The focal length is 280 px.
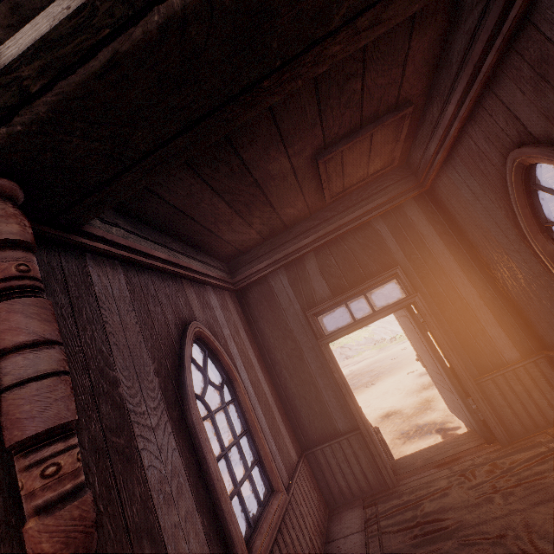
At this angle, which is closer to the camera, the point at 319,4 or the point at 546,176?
the point at 319,4

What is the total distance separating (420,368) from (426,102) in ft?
42.2

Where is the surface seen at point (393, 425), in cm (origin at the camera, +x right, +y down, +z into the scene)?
(360, 459, 856)

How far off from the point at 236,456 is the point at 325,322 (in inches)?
1061

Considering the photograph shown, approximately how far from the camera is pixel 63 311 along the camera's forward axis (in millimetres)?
1868

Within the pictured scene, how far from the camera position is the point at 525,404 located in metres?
3.80

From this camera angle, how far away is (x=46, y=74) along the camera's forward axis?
128cm

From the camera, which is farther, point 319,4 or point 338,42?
point 338,42

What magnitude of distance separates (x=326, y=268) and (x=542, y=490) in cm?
358

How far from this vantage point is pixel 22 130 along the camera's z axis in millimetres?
1368

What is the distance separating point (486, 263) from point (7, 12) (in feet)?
17.7

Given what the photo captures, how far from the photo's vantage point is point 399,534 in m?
3.12

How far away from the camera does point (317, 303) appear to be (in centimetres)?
479

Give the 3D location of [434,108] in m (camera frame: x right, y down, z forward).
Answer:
(1.91, -2.04, 3.35)

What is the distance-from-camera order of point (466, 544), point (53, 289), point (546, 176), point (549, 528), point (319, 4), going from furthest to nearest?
point (546, 176)
point (466, 544)
point (549, 528)
point (53, 289)
point (319, 4)

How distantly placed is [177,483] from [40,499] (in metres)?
1.21

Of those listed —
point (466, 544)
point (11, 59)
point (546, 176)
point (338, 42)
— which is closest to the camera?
point (11, 59)

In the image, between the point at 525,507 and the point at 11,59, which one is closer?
the point at 11,59

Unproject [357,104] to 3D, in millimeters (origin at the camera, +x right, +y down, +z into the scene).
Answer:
(860, -1854, 2975)

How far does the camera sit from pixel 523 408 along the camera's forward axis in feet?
12.5

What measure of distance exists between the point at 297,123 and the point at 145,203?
1797 millimetres

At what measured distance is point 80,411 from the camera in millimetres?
1650

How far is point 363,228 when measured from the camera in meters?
4.80
